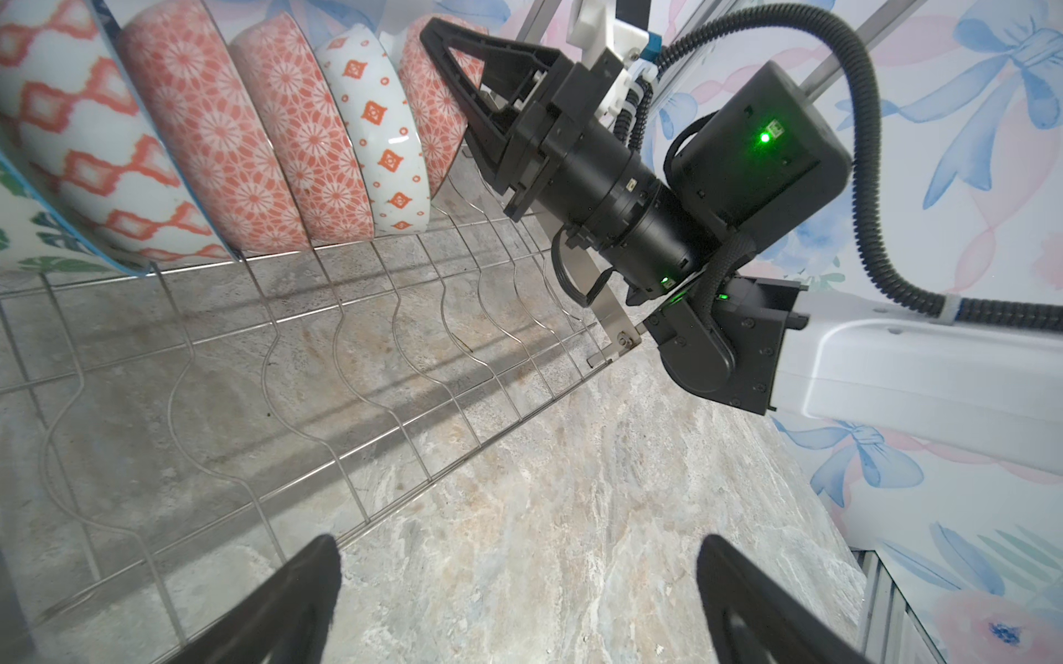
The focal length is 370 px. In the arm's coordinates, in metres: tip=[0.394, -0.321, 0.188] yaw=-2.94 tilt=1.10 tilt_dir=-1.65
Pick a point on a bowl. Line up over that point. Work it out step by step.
Bowl: pixel (356, 65)
Where the gripper would land: (377, 577)
Gap right in the image ≈ -0.082 m
Gap up in the image ≈ 0.215 m
Image right, in the arm's axes = (cos(yaw), sin(yaw)) = (cos(-2.94), sin(-2.94)) = (-0.980, -0.200)
Image up, in the arm's axes = (-sin(yaw), cos(yaw)) = (0.200, -0.980)
Move = gap right · image right + gap up · image up = -0.082 · (-0.980, -0.200) + 0.215 · (0.200, -0.980) = (0.123, -0.194) m
New position = tip + move = (0.394, -0.321) + (0.123, -0.194) = (0.517, -0.515) m
Distance to move = √(0.123² + (-0.194)²) = 0.230 m
Lined up already (within 0.02 m)? 0.230 ≥ 0.02, so no
